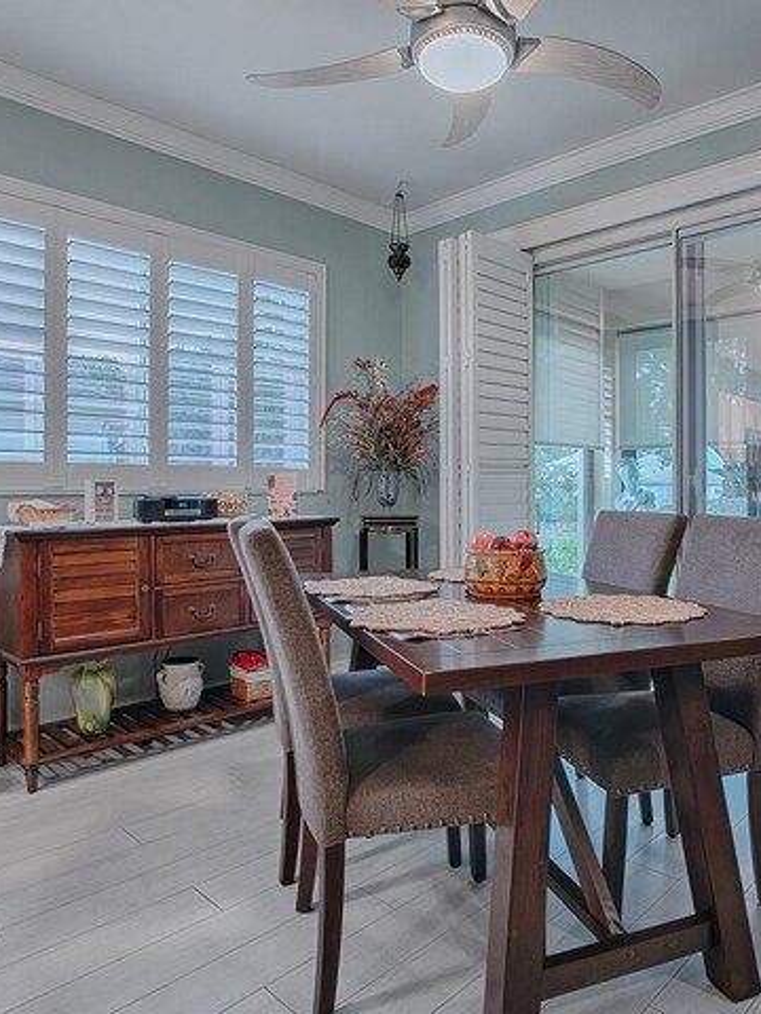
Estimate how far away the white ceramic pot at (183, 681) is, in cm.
324.6
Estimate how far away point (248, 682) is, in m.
3.41
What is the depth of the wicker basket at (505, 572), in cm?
201.8
